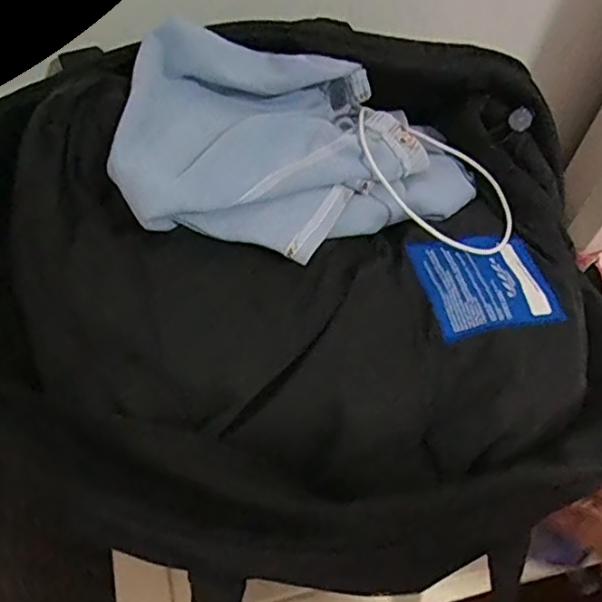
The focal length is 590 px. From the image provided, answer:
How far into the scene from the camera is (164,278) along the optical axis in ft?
1.062

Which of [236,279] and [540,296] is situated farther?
[540,296]

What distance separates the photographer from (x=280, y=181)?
0.341 meters

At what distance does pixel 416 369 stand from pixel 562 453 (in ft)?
0.345

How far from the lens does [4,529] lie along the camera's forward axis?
1.759ft

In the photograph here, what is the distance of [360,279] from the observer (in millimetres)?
343

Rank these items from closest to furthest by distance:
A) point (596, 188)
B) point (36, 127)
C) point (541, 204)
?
point (36, 127) < point (541, 204) < point (596, 188)

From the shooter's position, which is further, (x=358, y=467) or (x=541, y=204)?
(x=541, y=204)

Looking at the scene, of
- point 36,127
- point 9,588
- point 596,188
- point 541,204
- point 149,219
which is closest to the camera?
point 149,219

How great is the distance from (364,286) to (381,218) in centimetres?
4.9

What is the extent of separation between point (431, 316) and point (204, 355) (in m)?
0.133

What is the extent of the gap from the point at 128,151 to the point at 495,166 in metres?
0.253

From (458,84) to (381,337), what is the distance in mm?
190

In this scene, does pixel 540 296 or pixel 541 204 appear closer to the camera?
pixel 540 296

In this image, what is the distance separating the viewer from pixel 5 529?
537mm

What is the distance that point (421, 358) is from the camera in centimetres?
33.5

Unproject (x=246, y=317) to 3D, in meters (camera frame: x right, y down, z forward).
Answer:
(-0.031, 0.009, 0.328)

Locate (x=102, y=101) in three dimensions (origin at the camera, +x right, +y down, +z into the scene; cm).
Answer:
(-11.7, -11.8, 34.8)

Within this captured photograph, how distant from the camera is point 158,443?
32.9 centimetres

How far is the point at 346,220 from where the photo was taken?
1.159 ft

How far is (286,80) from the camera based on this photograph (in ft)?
1.238

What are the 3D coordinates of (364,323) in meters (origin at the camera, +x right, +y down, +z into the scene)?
(0.037, 0.013, 0.337)

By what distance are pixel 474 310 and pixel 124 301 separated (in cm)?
20.3
